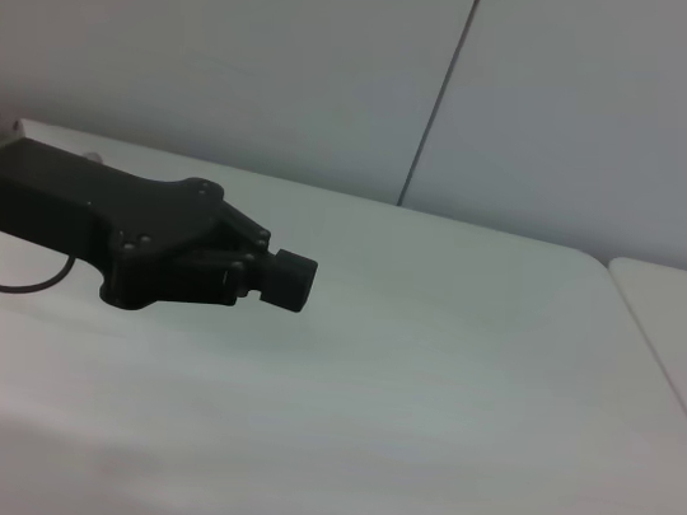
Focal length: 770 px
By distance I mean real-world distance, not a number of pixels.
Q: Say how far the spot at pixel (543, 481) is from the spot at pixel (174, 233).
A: 273 millimetres
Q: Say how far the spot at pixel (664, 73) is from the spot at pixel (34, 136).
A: 488 millimetres
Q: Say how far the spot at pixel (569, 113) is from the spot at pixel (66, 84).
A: 403 millimetres
